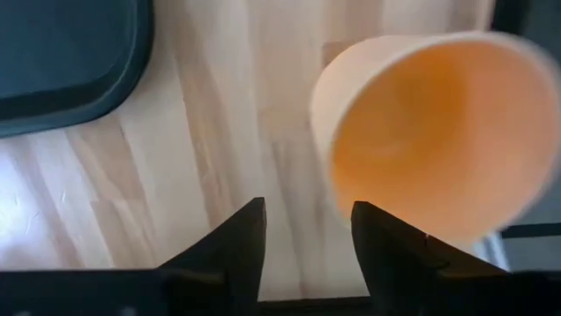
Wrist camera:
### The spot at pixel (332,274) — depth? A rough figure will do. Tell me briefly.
Roughly 261 mm from the viewpoint.

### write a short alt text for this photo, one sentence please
a pale orange cup tilted above a striped wooden surface, with black gripper fingers at the bottom edge.

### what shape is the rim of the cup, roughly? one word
round

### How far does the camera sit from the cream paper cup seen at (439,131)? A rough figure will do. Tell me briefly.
Roughly 197 mm.

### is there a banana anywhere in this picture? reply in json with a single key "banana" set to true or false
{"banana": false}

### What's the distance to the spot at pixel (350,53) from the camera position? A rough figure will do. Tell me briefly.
Depth: 183 mm.

